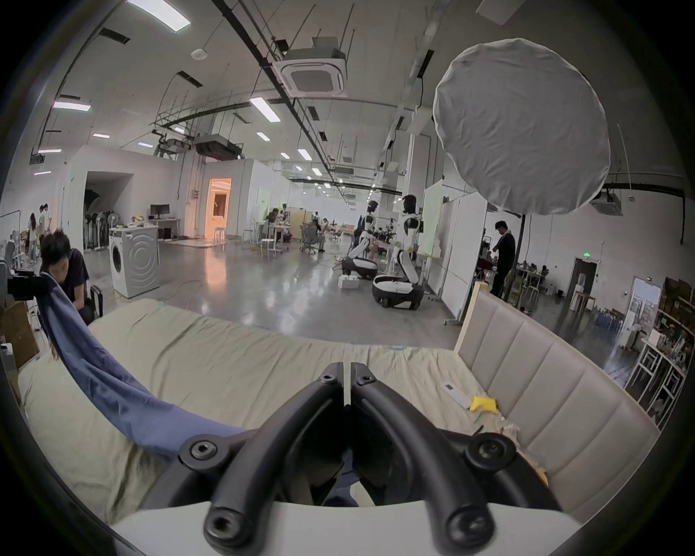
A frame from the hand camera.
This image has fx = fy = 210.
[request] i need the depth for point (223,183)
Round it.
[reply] 604 cm
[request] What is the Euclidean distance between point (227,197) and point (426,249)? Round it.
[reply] 658 cm
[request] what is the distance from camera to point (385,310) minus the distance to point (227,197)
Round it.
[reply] -331 cm
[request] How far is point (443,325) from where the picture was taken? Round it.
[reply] 239 cm
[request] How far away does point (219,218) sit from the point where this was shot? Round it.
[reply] 631 cm
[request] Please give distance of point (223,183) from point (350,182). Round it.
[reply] 462 cm
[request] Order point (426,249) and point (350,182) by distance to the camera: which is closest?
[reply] Point (426,249)
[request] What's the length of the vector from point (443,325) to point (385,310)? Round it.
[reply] 81 cm
